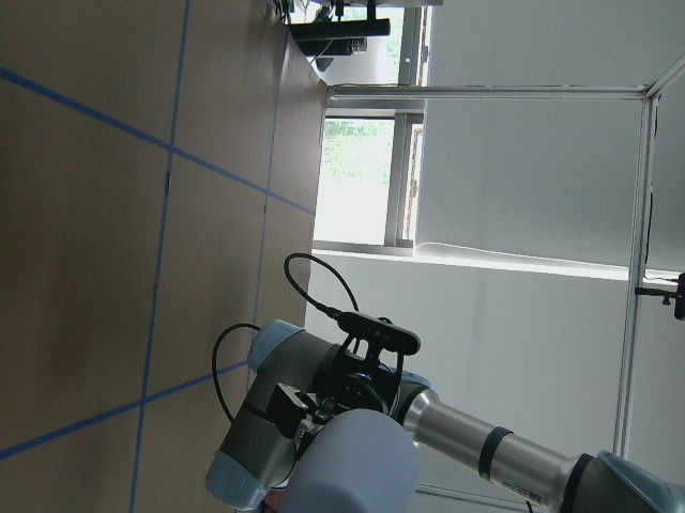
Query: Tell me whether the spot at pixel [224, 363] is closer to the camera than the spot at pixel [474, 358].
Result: Yes
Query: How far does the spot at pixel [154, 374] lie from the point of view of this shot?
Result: It's 786 mm away.
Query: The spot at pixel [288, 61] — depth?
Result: About 1199 mm from the camera.
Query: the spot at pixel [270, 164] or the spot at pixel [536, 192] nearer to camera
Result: It looks like the spot at pixel [270, 164] is nearer.
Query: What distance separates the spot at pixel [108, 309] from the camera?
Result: Its depth is about 669 mm.
